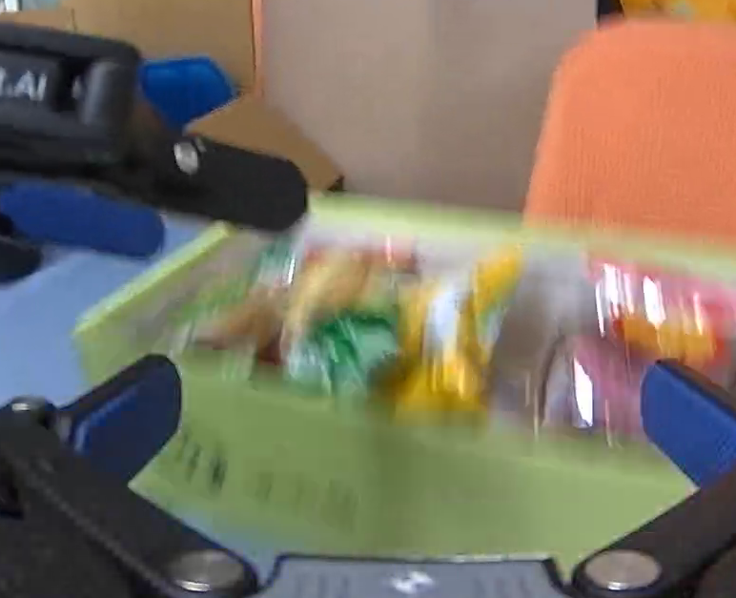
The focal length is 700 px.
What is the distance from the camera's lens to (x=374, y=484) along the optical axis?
0.805ft

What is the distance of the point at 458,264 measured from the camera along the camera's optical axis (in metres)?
0.36

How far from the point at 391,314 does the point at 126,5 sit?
0.81m

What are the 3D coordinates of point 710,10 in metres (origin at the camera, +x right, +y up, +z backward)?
(0.464, 0.379, -0.828)

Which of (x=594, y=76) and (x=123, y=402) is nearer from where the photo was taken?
(x=123, y=402)

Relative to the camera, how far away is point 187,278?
341mm

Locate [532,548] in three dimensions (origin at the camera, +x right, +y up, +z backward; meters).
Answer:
(0.054, -0.087, -0.231)

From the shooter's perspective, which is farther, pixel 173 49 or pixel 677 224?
pixel 173 49

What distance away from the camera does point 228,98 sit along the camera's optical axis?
0.88m

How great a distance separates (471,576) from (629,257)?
295 mm

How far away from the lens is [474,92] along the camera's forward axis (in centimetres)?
80.8

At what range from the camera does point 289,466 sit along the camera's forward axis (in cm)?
25.9

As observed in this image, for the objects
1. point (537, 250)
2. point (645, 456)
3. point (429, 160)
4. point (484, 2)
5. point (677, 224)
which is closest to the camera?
point (645, 456)

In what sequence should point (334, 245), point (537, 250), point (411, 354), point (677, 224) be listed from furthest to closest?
point (677, 224), point (334, 245), point (537, 250), point (411, 354)

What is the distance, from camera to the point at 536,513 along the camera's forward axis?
0.22 metres

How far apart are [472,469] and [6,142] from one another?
6.60 inches

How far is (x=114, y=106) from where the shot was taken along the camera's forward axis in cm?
10.8

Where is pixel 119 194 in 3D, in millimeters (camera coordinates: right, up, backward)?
(-51, 20, -140)

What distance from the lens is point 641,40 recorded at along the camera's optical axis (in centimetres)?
62.7

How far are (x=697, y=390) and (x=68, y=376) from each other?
0.37m

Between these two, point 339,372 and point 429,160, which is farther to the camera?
point 429,160

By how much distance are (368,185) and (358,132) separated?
0.07 m
